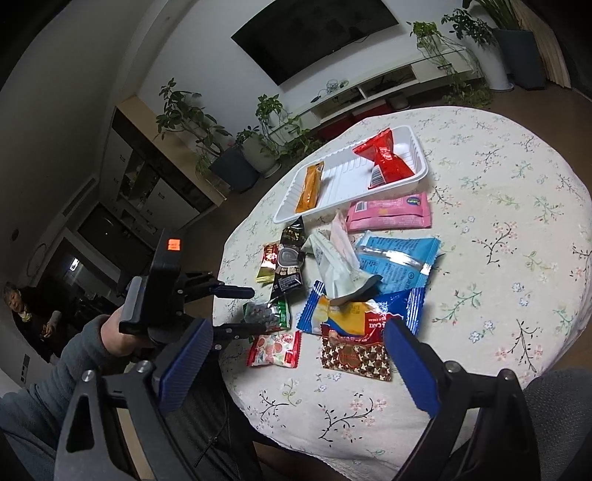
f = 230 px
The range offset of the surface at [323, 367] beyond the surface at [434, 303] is 0.032 metres.
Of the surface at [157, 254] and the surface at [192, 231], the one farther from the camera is the surface at [192, 231].
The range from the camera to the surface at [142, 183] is 3.120 metres.
